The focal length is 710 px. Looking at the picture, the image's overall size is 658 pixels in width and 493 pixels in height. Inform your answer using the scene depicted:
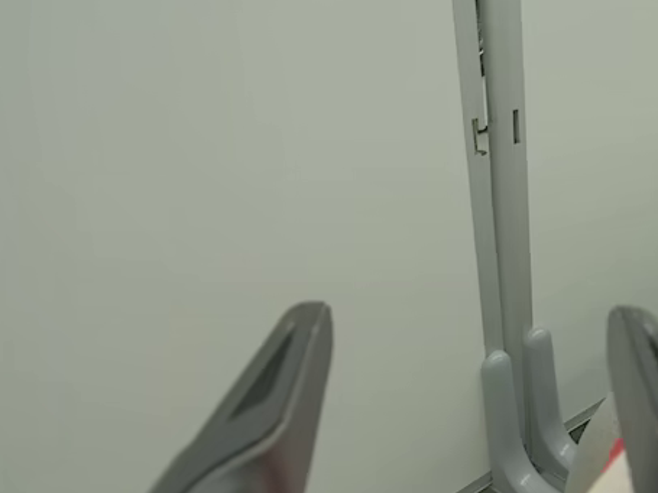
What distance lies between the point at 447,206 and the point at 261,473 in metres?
0.644

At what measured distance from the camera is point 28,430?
0.551 meters

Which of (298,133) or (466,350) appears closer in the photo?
(298,133)

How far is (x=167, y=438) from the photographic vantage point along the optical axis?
0.605m

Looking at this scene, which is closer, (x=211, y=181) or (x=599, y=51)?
(x=211, y=181)

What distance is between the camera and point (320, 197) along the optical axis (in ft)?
2.069

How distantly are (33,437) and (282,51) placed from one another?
0.349 metres

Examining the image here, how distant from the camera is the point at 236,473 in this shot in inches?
2.86

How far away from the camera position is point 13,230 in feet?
1.697

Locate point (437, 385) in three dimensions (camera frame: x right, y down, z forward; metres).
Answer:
(0.118, 0.150, 0.750)

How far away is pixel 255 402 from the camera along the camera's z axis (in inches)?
3.32

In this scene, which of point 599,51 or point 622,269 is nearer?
point 599,51

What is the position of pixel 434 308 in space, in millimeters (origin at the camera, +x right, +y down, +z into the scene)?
(111, 64, 725)

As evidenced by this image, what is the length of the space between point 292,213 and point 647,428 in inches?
21.56

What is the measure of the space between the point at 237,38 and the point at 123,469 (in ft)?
1.161

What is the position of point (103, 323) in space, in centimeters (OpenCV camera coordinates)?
(-16.6, 5.8, 56.1)

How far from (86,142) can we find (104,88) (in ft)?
0.129

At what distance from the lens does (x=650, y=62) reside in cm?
80.5

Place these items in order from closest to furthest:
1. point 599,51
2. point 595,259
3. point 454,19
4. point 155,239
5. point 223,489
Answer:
point 223,489 < point 155,239 < point 454,19 < point 599,51 < point 595,259

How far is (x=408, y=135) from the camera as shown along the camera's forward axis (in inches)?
26.05

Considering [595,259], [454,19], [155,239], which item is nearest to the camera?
[155,239]

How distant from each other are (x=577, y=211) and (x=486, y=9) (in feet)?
0.861

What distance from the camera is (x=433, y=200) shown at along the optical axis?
695mm
